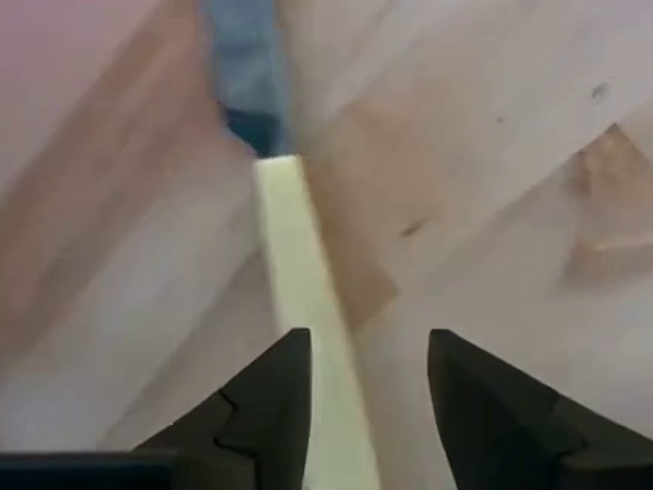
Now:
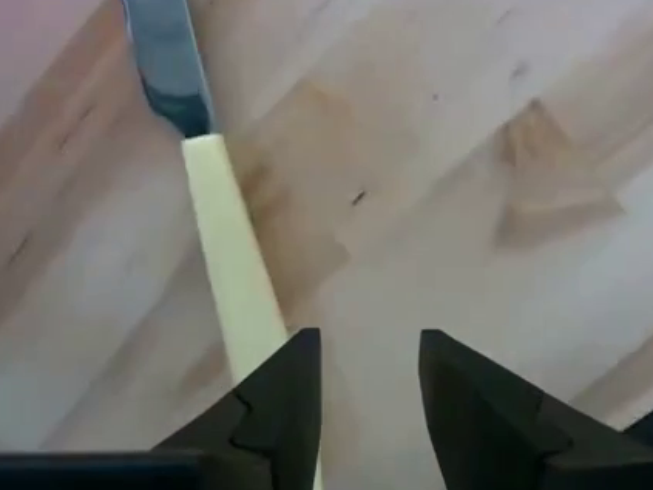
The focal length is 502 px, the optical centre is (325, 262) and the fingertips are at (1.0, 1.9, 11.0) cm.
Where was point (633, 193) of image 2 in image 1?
out of view
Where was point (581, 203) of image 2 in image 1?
out of view
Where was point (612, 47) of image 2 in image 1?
out of view
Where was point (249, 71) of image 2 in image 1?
[303, 88]
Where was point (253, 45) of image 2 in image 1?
[309, 60]
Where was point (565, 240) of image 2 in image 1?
[645, 280]
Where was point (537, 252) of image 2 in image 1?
[611, 293]
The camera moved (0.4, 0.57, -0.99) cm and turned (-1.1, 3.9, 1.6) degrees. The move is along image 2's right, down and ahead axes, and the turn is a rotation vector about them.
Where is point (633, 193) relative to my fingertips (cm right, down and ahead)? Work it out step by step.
In image 1: out of view, so can't triangulate
Depth by eye ≈ 13.1 cm
Right of the camera = (x − centre x) × depth ÷ focal length = (633 − 325) × 13.1 ÷ 502 = 8.0 cm
Down from the camera = (y − centre y) × depth ÷ focal length = (193 − 262) × 13.1 ÷ 502 = -1.8 cm
Offset = (right, down, depth) − fingertips = (8.0, -1.8, 13.1) − (1.0, 1.9, 11.0) = (7.0, -3.7, 2.1) cm
Between the fingers? no
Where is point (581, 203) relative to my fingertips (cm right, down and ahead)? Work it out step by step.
In image 1: out of view, so can't triangulate
Depth by eye ≈ 13.3 cm
Right of the camera = (x − centre x) × depth ÷ focal length = (581 − 325) × 13.3 ÷ 502 = 6.8 cm
Down from the camera = (y − centre y) × depth ÷ focal length = (203 − 262) × 13.3 ÷ 502 = -1.6 cm
Offset = (right, down, depth) − fingertips = (6.8, -1.6, 13.3) − (1.0, 1.9, 11.0) = (5.8, -3.5, 2.3) cm
Between the fingers? no
